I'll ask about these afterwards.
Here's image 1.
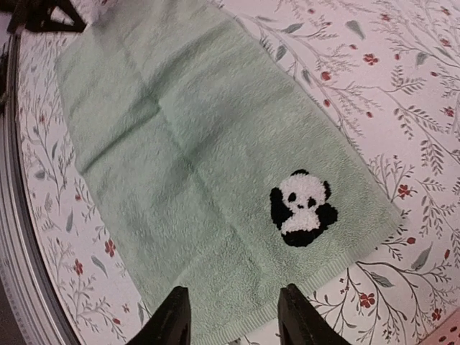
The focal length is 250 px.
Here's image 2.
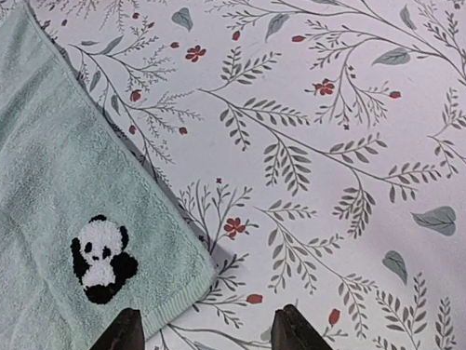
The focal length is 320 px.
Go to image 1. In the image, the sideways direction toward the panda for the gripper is right.
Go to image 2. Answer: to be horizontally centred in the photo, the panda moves right.
